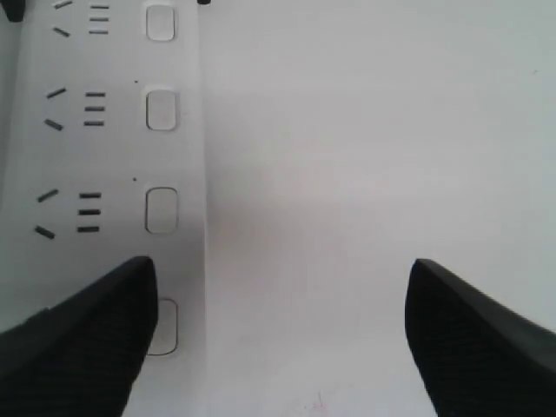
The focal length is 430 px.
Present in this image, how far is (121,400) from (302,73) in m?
0.173

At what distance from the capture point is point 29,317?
14.4 centimetres

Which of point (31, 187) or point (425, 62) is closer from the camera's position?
point (31, 187)

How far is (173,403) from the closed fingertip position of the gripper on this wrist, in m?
0.056

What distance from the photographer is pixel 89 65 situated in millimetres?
174

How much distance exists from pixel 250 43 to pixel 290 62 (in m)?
0.023

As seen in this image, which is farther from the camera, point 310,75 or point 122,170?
point 310,75

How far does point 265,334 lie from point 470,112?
0.506 ft

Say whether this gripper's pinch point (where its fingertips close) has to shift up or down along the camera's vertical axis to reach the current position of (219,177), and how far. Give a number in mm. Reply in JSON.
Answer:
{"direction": "up", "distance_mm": 40}

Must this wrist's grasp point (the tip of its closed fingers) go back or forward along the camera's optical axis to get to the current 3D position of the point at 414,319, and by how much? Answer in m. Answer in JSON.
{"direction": "back", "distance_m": 0.018}

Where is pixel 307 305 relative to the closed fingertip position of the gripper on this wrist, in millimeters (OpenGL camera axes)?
(12, -16, -66)

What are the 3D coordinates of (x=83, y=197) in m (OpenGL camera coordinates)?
(-0.071, -0.002, -0.158)

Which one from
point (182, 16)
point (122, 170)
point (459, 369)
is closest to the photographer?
point (459, 369)

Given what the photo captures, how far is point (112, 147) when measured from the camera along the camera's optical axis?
0.166m

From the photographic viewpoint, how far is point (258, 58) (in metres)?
0.217

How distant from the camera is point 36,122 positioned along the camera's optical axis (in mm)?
164

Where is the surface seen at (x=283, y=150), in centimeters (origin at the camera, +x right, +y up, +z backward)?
(0.3, 1.9, -20.4)

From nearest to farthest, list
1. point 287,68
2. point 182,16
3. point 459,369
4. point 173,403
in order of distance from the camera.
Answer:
point 459,369
point 173,403
point 182,16
point 287,68

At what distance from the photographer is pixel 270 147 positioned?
20.4 centimetres

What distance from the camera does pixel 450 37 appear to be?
9.41 inches

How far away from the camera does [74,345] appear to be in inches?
2.87

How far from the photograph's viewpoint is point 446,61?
234mm

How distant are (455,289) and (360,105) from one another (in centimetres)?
13.8

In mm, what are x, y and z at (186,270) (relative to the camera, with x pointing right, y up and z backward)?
(-33, -29, -158)

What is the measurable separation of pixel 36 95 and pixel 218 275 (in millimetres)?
101

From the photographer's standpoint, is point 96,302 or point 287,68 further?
point 287,68

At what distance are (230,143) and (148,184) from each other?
50mm
